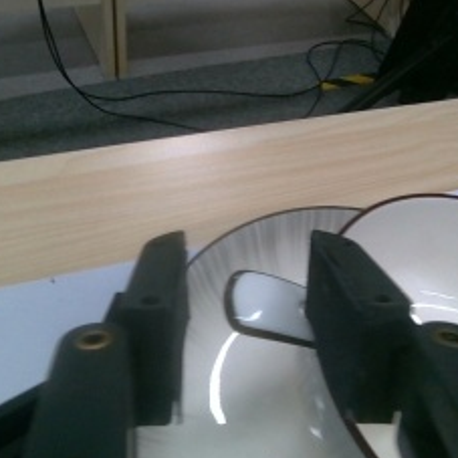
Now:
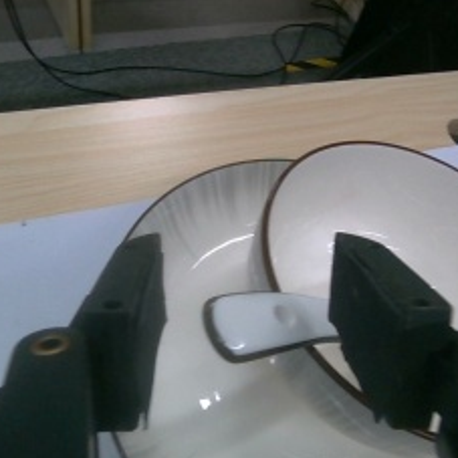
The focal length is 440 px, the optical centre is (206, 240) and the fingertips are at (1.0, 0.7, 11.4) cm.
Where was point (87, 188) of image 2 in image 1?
[120, 235]
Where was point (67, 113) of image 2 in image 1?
[100, 155]
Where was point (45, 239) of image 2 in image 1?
[75, 297]
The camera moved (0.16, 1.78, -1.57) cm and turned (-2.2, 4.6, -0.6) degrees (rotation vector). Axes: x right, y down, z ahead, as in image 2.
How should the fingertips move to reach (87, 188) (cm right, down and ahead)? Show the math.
In image 1: (120, 235)
Lens distortion: small
With the camera's turn undone = (120, 235) rotated by (2.2, -4.6, 0.6) degrees = (83, 217)
Shift in y = 217 - 188 = 29 px
Pixels from centre = 217 - 240 = -23 px
Depth = (focal length · move down - pixels from centre · move ahead) / shift = (440 · 1.78 - (-23) · (-1.57)) / 29 = (783.2 - 36.11) / 29 = 747.09 / 29 = 25.8 cm
Right of the camera = (x - centre x) · depth / focal length = (87 - 206) · 25.8 / 440 = -7.0 cm
Down from the camera = (y - centre y) · depth / focal length = (188 - 240) · 25.8 / 440 = -3.0 cm
From the fingertips = (right, down, depth) - fingertips = (-7.0, -3.0, 25.8) - (1.0, 0.7, 11.4) = (-8.0, -3.7, 14.4) cm
Between the fingers? no
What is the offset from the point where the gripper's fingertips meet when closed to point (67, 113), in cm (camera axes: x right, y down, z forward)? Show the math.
In image 1: (100, 155)
Lens distortion: small
With the camera's turn undone = (100, 155) rotated by (2.2, -4.6, 0.6) degrees = (62, 134)
Shift in y = 134 - 113 = 21 px
Pixels from centre = 134 - 240 = -106 px
Depth = (focal length · move down - pixels from centre · move ahead) / shift = (440 · 1.78 - (-106) · (-1.57)) / 21 = (783.2 - 166.42) / 21 = 616.78 / 21 = 29.4 cm
Right of the camera = (x - centre x) · depth / focal length = (67 - 206) · 29.4 / 440 = -9.3 cm
Down from the camera = (y - centre y) · depth / focal length = (113 - 240) · 29.4 / 440 = -8.5 cm
From the fingertips = (right, down, depth) - fingertips = (-9.3, -8.5, 29.4) - (1.0, 0.7, 11.4) = (-10.3, -9.2, 18.0) cm
Between the fingers? no
